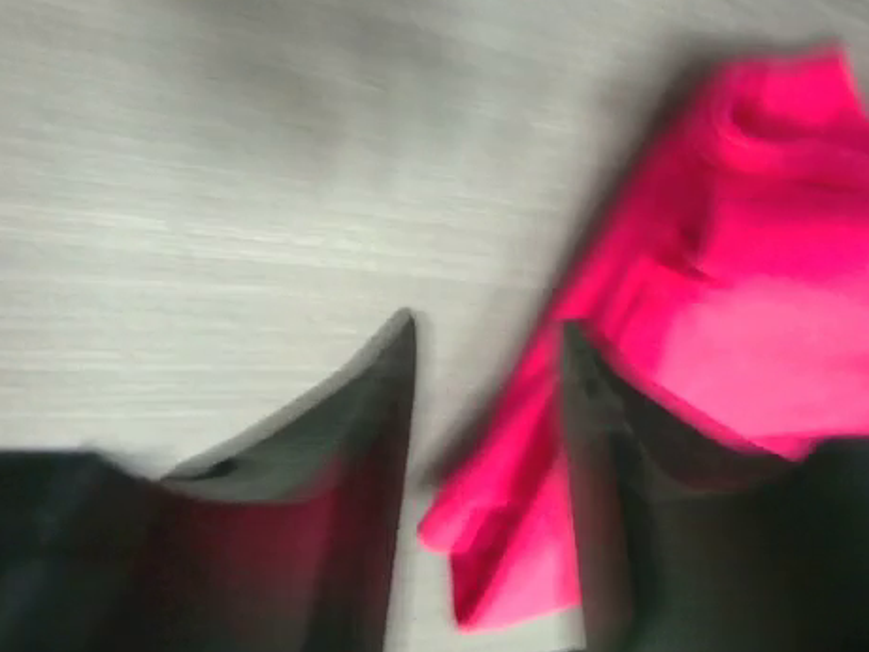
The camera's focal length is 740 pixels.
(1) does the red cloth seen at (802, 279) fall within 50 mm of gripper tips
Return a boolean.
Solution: false
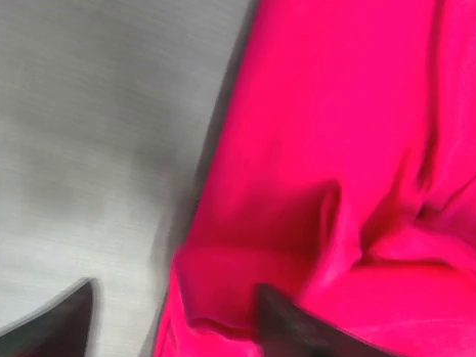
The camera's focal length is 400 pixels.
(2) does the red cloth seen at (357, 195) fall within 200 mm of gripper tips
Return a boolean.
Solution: true
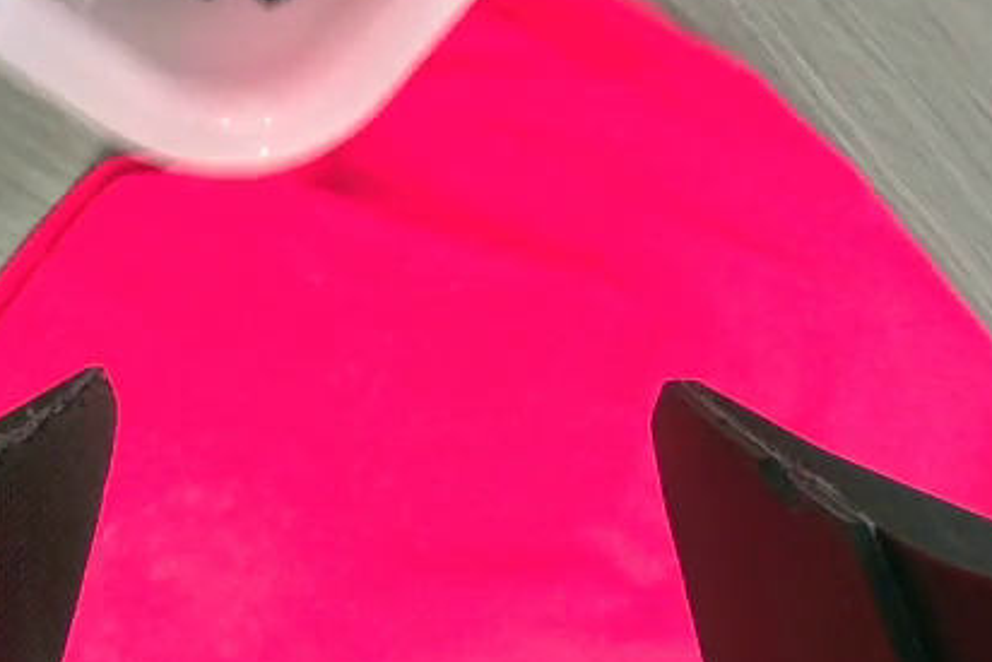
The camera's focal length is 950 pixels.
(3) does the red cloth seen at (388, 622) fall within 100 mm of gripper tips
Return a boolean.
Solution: false
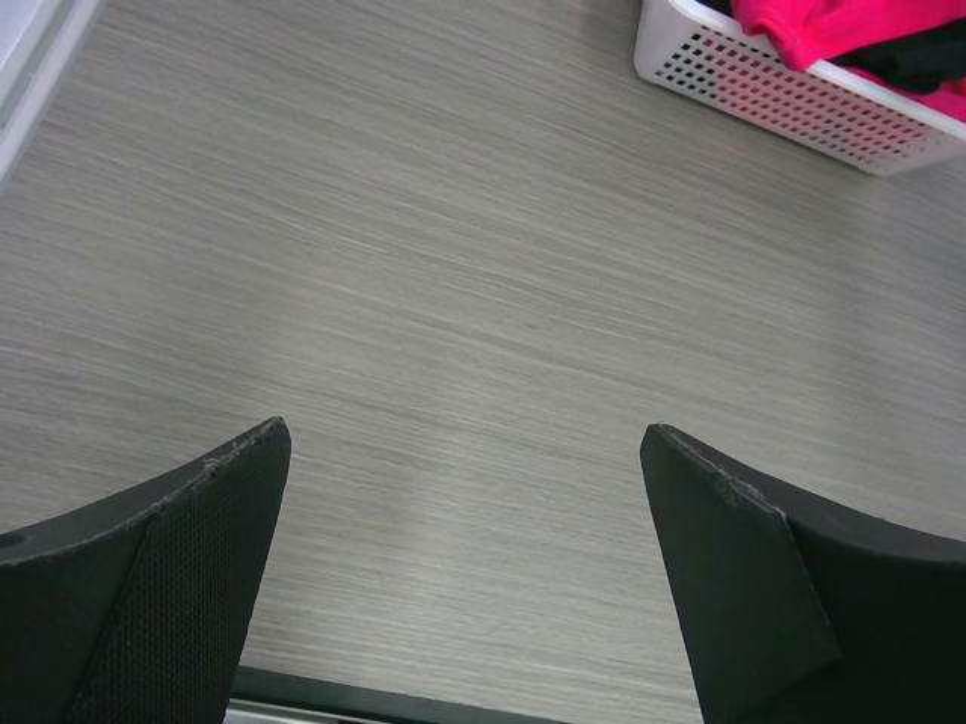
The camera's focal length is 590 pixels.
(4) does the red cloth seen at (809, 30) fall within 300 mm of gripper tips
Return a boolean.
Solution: false
